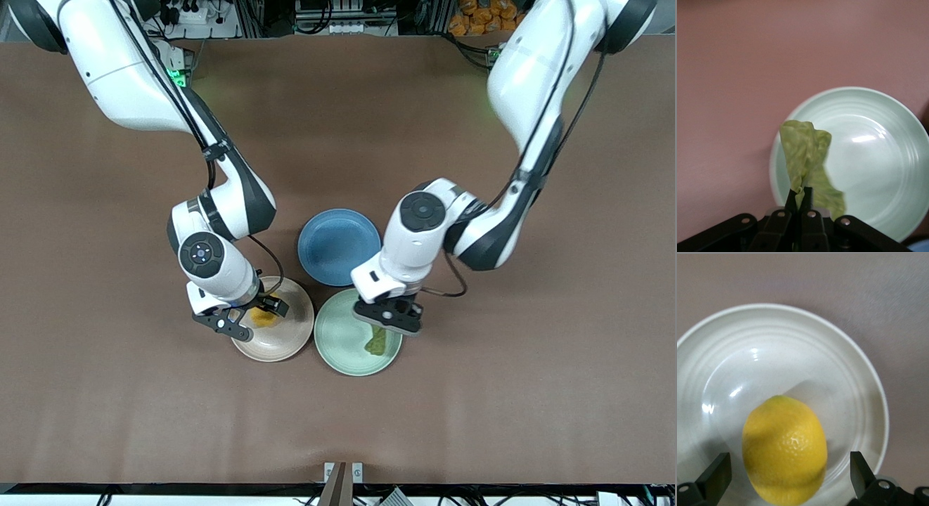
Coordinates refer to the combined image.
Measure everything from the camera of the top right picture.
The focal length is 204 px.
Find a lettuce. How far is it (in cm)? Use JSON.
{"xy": [802, 152], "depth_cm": 15.2}
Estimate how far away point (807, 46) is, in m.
0.283
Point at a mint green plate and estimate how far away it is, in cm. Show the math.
Position in the image: (881, 158)
Edge pixels: (833, 88), (918, 224)
Size in the image = sqrt((918 - 833)^2 + (224 - 88)^2) = 160 px
Physical size ≈ 18.1 cm
Depth = focal length * physical size / size in the image = 204 * 18.1 / 160 = 23.1 cm
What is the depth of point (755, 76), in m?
0.276
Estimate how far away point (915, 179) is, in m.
0.241
